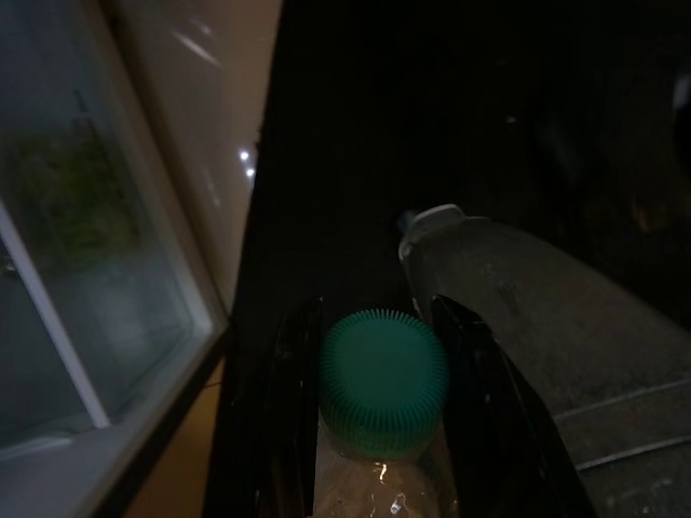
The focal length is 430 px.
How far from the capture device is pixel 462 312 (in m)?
0.097

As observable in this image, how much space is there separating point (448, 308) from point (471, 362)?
1.9 cm

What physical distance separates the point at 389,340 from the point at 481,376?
0.022 meters

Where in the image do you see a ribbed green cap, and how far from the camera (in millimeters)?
(382, 380), 87 millimeters

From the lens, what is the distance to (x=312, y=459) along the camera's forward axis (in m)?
0.081

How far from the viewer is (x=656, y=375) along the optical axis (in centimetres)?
9.8

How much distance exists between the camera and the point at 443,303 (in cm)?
10.3

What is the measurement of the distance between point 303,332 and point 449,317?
3.2 cm

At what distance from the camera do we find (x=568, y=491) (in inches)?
2.40

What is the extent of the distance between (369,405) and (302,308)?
0.093ft

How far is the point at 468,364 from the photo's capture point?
84mm

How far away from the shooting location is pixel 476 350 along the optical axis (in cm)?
8.3

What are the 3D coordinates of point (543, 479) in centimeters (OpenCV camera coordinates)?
(2.9, 3.2, 6.2)

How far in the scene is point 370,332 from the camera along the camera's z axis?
9.5cm

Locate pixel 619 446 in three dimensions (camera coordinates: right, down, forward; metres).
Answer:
(0.057, 0.039, 0.089)
